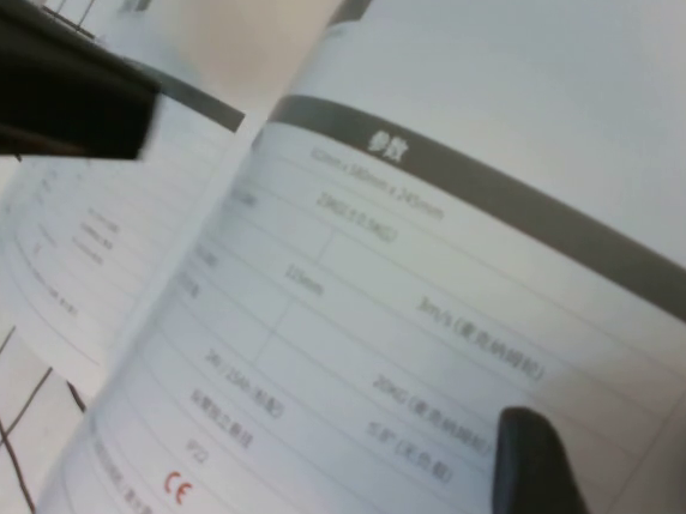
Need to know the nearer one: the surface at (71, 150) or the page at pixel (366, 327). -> page at pixel (366, 327)
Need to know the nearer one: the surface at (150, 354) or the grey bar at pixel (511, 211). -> grey bar at pixel (511, 211)
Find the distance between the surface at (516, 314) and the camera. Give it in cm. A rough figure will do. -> 13
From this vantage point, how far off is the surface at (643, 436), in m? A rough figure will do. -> 0.13
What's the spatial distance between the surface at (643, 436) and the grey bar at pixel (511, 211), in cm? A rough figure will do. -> 5
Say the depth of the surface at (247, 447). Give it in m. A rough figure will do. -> 0.14
